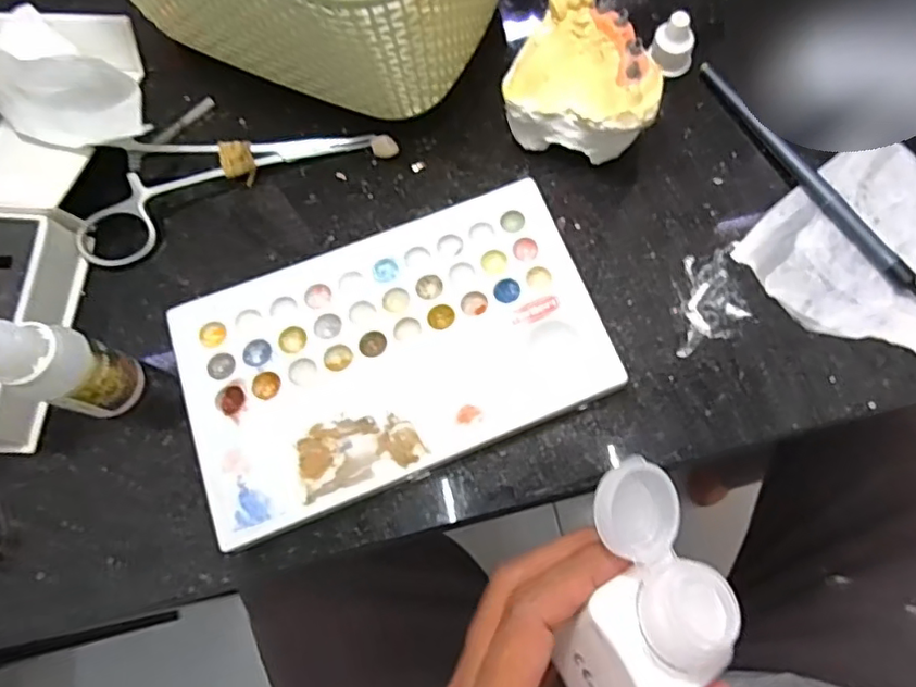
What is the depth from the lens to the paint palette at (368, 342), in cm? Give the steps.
Opposite edges: (192, 441), (581, 277)
Physical span across the view ≈ 16.3 cm
Span in pixels = √((581 − 192)² + (441 − 277)²) = 422 px
Focal length ≈ 640 px
Depth = focal length × physical span / span in pixels = 640 × 16.3 / 422 = 24.7 cm
